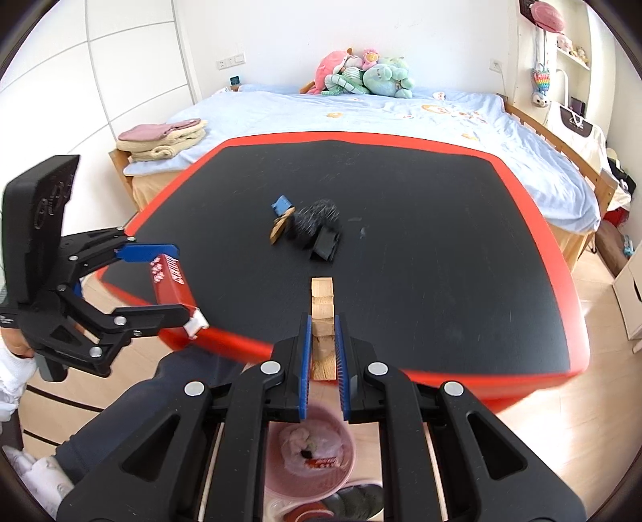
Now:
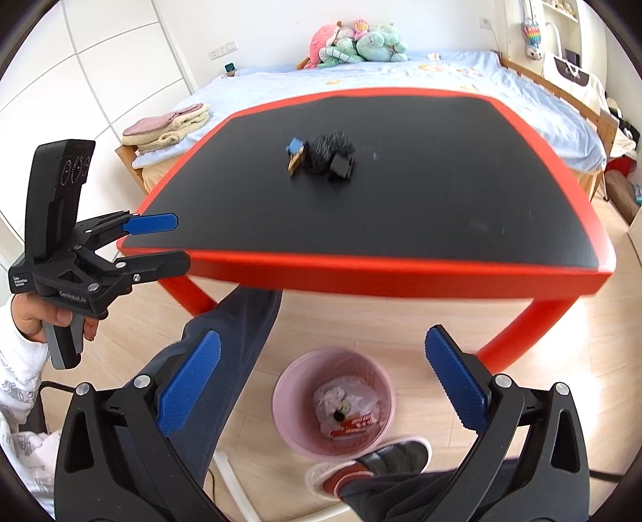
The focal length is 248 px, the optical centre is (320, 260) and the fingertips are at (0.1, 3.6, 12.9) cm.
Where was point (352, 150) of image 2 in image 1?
[338, 226]
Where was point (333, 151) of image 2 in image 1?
[319, 225]
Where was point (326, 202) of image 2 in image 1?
[305, 286]
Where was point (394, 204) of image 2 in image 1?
[373, 300]
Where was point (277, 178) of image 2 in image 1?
[259, 242]
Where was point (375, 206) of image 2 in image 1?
[354, 300]
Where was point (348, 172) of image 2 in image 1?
[332, 252]
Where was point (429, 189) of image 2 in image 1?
[412, 284]
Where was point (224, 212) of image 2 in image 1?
[202, 275]
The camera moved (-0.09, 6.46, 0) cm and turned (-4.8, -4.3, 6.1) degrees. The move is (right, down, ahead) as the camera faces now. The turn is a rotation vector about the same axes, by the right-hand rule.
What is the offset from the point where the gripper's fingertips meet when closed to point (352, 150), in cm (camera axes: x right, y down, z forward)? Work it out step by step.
In image 1: (338, 226)
Lens distortion: too large to triangulate
Depth by eye: about 27.4 cm
Right of the camera: about 3.7 cm
Down from the camera: about -13.2 cm
From the fingertips = (right, down, depth) - fingertips = (3.7, -13.2, 27.4) - (0.1, 3.6, 12.9) = (3.6, -16.8, 14.5) cm
Between the fingers? no
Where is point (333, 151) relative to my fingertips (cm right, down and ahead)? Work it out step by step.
In image 1: (319, 225)
Lens distortion: too large to triangulate
Depth by eye: about 26.8 cm
Right of the camera: about 1.5 cm
Down from the camera: about -12.7 cm
From the fingertips = (right, down, depth) - fingertips = (1.5, -12.7, 26.8) - (0.1, 3.6, 12.9) = (1.4, -16.3, 13.9) cm
Between the fingers? no
